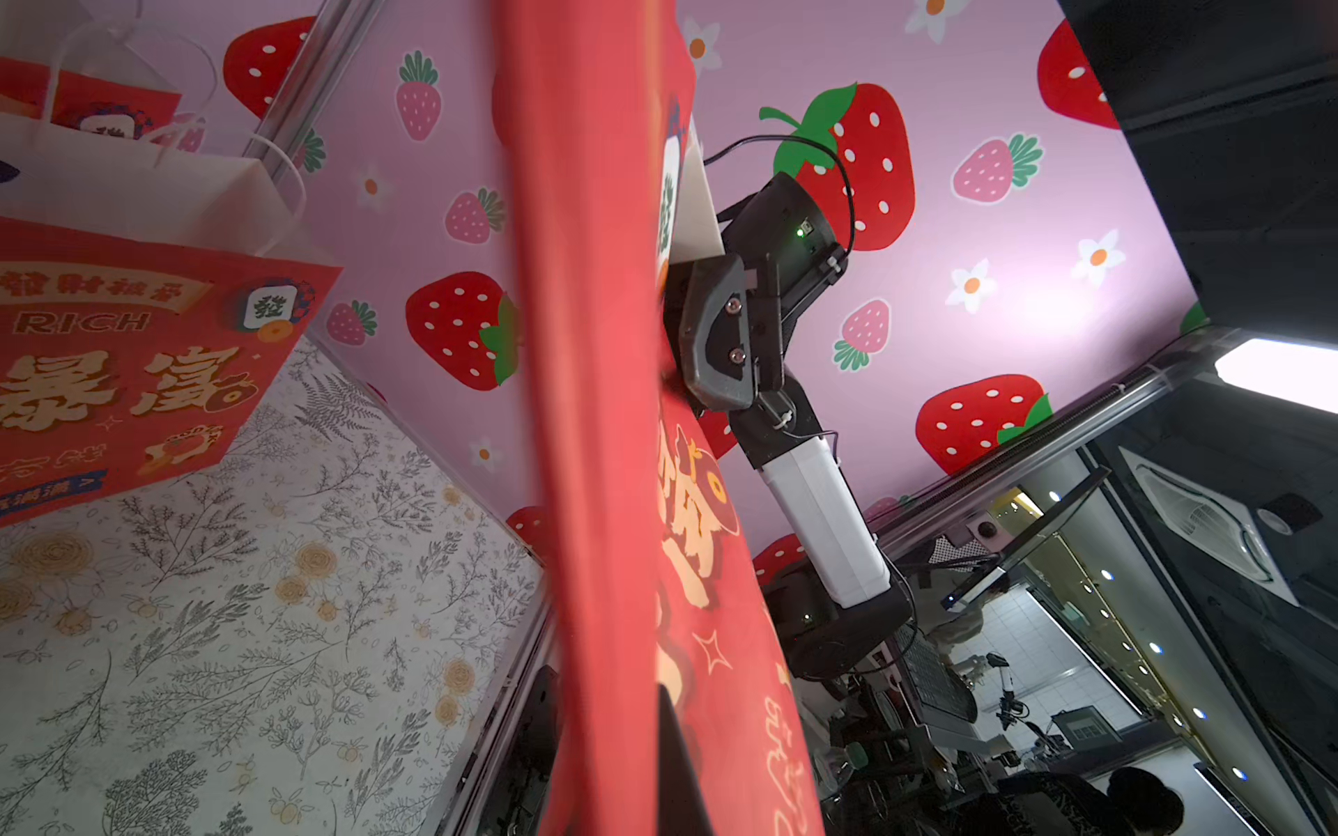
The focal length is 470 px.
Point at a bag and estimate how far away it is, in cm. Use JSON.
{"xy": [150, 326], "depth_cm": 31.0}
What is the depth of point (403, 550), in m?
0.589
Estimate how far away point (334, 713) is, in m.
0.433
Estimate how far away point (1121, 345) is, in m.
0.592
